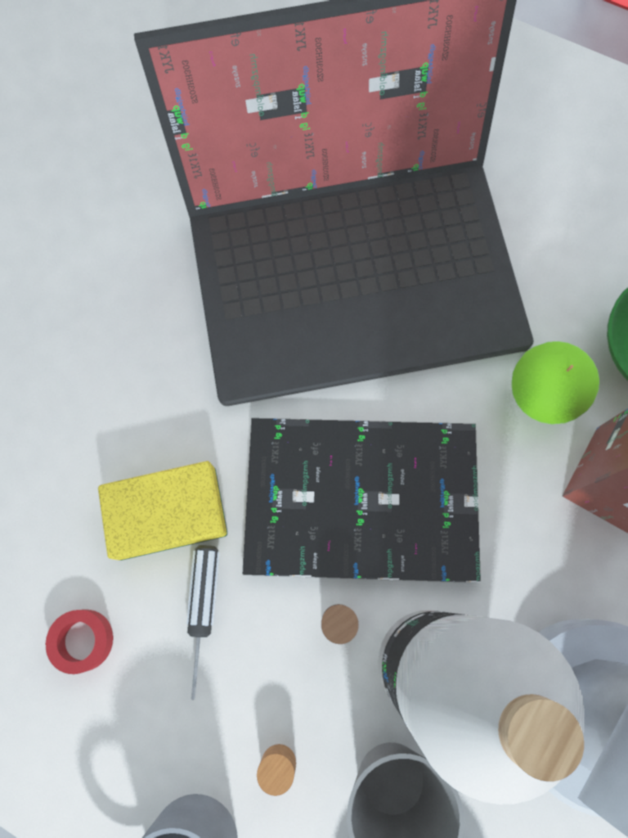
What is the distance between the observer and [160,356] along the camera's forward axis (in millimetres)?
642

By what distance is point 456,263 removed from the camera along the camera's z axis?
646 millimetres

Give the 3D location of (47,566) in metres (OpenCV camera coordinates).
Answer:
(-0.237, 0.131, 0.593)

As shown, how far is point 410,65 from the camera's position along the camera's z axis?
22.20 inches

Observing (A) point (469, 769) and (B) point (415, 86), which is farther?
(B) point (415, 86)

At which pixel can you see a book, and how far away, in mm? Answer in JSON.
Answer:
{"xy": [362, 500], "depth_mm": 589}

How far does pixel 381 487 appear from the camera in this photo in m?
0.592

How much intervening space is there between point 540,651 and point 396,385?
0.335 metres

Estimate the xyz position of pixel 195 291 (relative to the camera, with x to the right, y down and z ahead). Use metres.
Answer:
(-0.117, -0.126, 0.659)

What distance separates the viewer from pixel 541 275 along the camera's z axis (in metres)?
0.655

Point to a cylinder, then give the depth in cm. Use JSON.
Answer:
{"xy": [276, 770], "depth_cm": 51.3}

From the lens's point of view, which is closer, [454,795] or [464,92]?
[454,795]

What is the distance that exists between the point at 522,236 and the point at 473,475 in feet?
0.827

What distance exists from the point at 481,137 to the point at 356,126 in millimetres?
128

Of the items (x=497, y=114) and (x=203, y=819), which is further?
(x=497, y=114)

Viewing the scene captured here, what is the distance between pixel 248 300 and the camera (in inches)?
25.22

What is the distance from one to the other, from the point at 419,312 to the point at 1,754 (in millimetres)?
530

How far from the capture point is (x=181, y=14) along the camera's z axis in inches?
29.39

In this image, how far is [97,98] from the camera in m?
0.720
